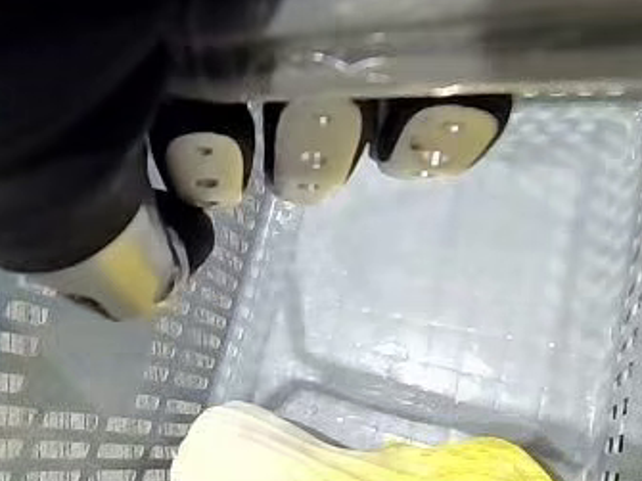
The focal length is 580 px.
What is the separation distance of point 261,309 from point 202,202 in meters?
0.287

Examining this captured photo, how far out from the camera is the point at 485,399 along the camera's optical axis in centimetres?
33.9

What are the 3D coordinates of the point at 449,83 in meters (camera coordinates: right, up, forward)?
(0.013, 0.017, 0.066)

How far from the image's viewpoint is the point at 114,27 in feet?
0.185

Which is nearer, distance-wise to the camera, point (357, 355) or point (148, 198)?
point (148, 198)

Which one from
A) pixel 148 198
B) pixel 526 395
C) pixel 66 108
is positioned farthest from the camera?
pixel 526 395

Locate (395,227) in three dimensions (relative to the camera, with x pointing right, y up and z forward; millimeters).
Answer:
(45, 9, 380)

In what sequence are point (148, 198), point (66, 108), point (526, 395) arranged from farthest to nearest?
point (526, 395), point (148, 198), point (66, 108)

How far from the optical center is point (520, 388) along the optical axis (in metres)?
0.336

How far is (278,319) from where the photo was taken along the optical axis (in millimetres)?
385

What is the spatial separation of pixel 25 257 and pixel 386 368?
0.302 m

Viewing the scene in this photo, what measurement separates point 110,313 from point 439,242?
0.943 feet

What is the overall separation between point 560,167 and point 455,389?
0.138 meters

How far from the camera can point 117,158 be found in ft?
0.223

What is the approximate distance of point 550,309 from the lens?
34.4 centimetres

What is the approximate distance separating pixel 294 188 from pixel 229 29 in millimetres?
43

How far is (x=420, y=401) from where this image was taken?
34.7 centimetres

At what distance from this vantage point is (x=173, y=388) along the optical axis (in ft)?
1.121

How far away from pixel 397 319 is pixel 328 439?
0.082 metres

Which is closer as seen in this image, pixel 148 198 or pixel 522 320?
pixel 148 198

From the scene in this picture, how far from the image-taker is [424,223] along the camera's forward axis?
0.375 meters

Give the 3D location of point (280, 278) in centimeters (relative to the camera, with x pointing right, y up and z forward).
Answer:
(-2.7, -2.6, 39.2)
